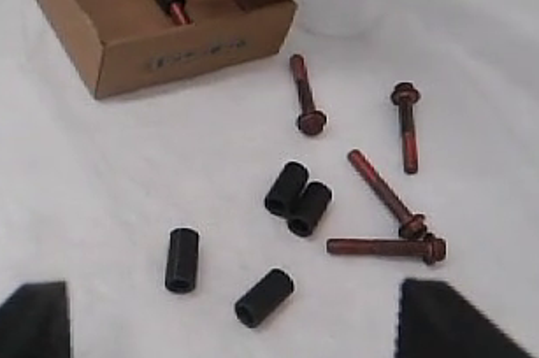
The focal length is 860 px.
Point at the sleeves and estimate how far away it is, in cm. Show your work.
Location: (183, 262)
Endpoints: (180, 294), (183, 229)
Apparent span = sqrt((183 - 180)^2 + (294 - 229)^2) = 65 px
Real span: about 3.7 cm
Depth = focal length * real span / apparent span = 860 * 3.7 / 65 = 49.0 cm
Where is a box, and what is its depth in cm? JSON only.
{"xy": [172, 53], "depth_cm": 58.4}
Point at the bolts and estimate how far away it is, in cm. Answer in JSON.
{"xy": [411, 125], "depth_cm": 62.3}
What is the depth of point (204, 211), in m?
0.54
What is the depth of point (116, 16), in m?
0.64
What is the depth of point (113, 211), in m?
0.53
